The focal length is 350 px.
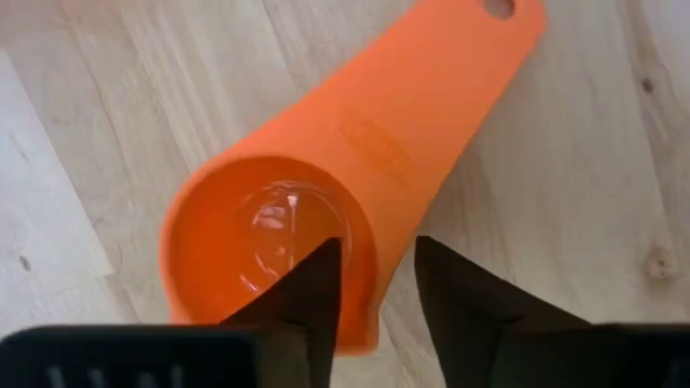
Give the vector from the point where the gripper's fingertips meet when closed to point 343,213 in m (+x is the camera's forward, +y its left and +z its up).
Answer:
(0.004, 0.012, 0.014)

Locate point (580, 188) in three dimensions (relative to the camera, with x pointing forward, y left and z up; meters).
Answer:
(0.105, -0.071, 0.003)

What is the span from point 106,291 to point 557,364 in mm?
153

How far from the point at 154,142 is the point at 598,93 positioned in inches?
5.59

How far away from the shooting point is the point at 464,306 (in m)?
0.07

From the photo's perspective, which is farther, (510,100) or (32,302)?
(32,302)

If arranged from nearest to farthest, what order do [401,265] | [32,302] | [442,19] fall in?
[442,19], [401,265], [32,302]

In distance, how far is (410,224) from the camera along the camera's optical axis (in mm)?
100

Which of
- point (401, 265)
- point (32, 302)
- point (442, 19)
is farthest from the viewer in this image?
point (32, 302)

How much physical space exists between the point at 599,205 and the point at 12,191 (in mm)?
207

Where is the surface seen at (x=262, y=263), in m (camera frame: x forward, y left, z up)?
(0.118, 0.029, -0.022)

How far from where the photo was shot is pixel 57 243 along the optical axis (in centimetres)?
13.4

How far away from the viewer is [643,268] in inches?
4.23

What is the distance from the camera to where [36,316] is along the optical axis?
143mm

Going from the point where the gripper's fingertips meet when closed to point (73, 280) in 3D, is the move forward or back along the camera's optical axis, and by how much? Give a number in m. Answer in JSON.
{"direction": "forward", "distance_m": 0.027}

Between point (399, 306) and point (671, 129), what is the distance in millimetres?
97

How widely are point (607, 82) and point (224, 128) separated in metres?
0.12

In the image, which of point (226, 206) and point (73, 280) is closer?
point (226, 206)

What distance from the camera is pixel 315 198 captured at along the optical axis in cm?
11.4

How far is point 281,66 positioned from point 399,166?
0.05 m

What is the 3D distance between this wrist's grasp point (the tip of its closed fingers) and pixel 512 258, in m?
0.04

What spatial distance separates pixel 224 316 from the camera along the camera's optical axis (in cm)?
10.9

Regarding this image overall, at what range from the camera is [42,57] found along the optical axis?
4.75 inches

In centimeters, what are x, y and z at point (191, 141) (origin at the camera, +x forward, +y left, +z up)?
(11.9, 5.4, 1.9)

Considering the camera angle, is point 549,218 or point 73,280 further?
point 73,280

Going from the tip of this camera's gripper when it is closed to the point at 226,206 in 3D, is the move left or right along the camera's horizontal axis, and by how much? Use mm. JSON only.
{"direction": "left", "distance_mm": 48}

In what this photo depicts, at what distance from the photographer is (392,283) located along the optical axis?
119 millimetres
